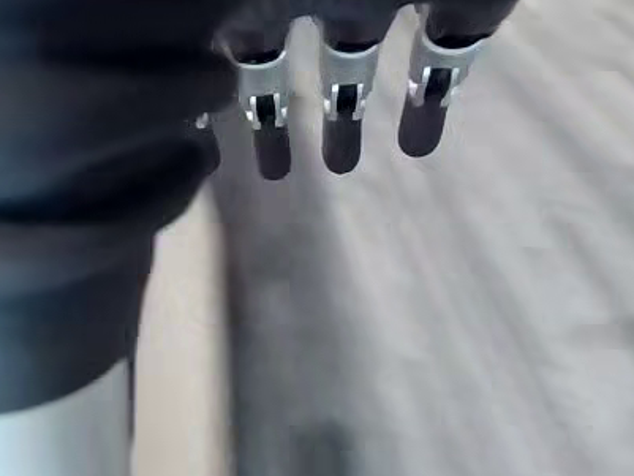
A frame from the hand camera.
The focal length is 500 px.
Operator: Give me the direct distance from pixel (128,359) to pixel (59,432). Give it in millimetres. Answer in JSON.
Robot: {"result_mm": 16}
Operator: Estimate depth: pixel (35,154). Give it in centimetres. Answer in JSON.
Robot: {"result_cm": 5.8}
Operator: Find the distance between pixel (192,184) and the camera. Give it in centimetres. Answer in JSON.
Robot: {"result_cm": 7.6}
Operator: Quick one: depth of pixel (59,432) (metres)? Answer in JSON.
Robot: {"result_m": 0.081}
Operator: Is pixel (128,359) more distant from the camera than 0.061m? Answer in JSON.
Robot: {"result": true}
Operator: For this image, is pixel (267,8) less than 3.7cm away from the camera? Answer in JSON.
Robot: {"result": false}
